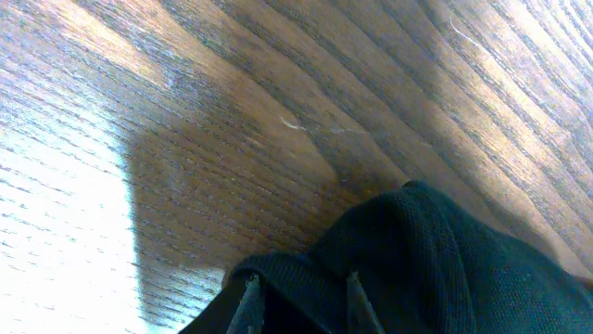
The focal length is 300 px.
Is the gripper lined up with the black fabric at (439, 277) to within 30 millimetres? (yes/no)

no

